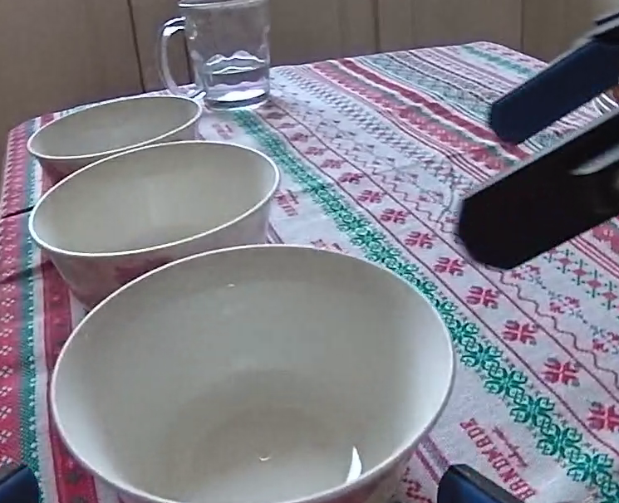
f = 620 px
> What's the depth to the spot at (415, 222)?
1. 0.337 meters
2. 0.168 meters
1.
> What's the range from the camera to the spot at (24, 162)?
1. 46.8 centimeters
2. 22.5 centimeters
1.
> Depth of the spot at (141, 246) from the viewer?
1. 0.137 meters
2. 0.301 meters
2.
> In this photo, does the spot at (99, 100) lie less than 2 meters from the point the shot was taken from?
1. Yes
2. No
1.
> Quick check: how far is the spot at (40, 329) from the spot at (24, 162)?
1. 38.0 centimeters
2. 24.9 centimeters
2.
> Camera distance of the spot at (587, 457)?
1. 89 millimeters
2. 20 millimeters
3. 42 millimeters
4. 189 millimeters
4.
